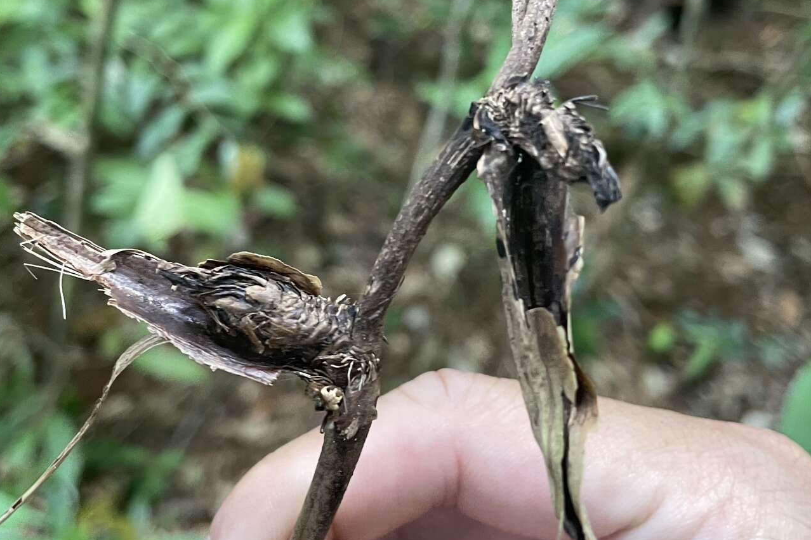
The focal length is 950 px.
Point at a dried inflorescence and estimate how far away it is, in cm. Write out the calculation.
Pixel: (211, 303)
Opposite edges: (19, 236), (346, 345)
Apparent size = √((346 - 19)² + (345 - 236)²) = 345 px
Actual size ≈ 4.7 cm
Depth = focal length · actual size / apparent size = 950 · 4.7 / 345 = 12.9 cm
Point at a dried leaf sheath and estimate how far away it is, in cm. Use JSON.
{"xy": [557, 367], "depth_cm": 10.8}
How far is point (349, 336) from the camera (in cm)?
13.1
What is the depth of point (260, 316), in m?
0.13
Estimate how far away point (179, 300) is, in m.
0.13
